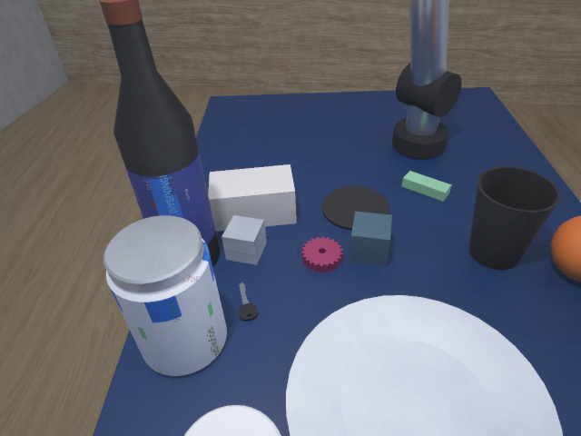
What's the depth to pixel (x=148, y=219)? (in cm)
39.1 centimeters.

Can you tell how far pixel (x=377, y=194) is from the camera? (in cm)
62.2 centimeters.

Tell me how far it is between the block near (x=252, y=195) and the jar near (x=167, y=293). (in cm)
22.7 centimeters.

